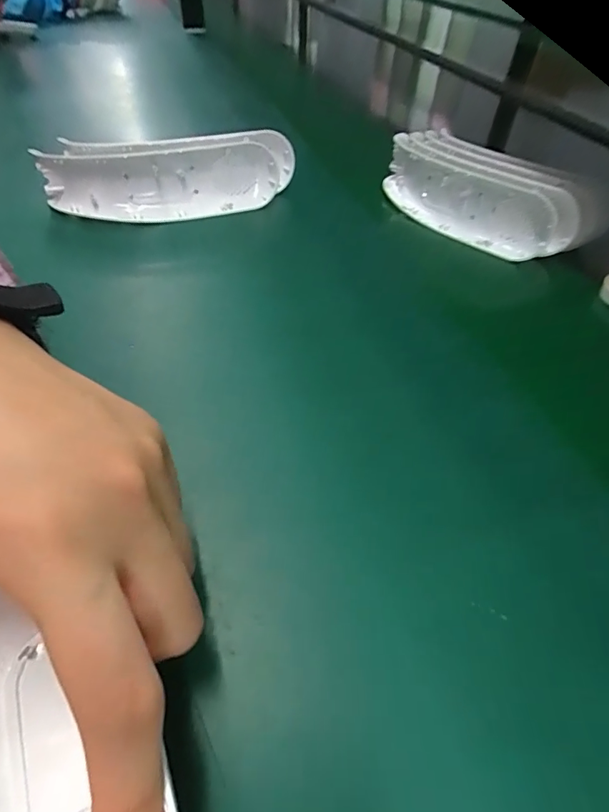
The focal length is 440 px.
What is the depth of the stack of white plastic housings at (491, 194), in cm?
39.4
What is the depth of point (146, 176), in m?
0.35
